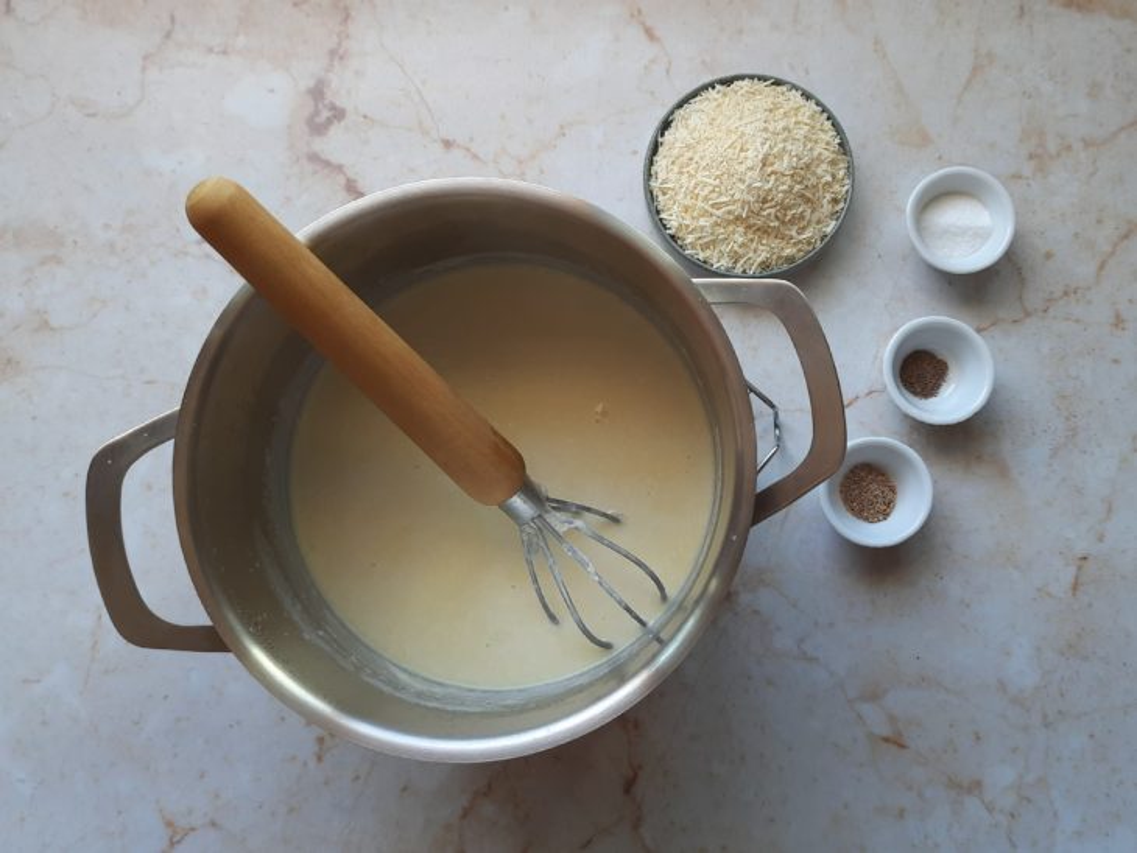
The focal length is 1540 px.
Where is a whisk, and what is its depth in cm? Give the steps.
Pixel: (405, 393)
Opposite edges: (195, 187), (658, 640)
Size in the image = √((658 − 195)² + (640 − 187)²) = 648 px
True size ≈ 26.0 cm
Distance = focal length × true size / size in the image = 1540 × 26.0 / 648 = 61.8 cm
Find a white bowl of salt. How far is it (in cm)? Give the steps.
Pixel: (960, 220)
Opposite edges: (913, 190), (1005, 248)
Size in the image = √((1005 − 913)² + (248 − 190)²) = 109 px
True size ≈ 5.6 cm
Distance = focal length × true size / size in the image = 1540 × 5.6 / 109 = 79.1 cm
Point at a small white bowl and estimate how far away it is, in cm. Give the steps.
Pixel: (905, 494)
Opposite edges: (848, 539), (913, 450)
Size in the image = √((913 − 848)² + (539 − 450)²) = 110 px
True size ≈ 5.5 cm
Distance = focal length × true size / size in the image = 1540 × 5.5 / 110 = 77.0 cm
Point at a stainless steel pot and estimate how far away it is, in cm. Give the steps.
Pixel: (256, 472)
Opposite edges: (106, 603), (816, 322)
Size in the image = √((816 − 106)² + (603 − 322)²) = 764 px
True size ≈ 33.0 cm
Distance = focal length × true size / size in the image = 1540 × 33.0 / 764 = 66.5 cm
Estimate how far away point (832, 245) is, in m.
0.797
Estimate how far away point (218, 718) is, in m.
0.788
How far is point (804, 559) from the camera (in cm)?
78.1
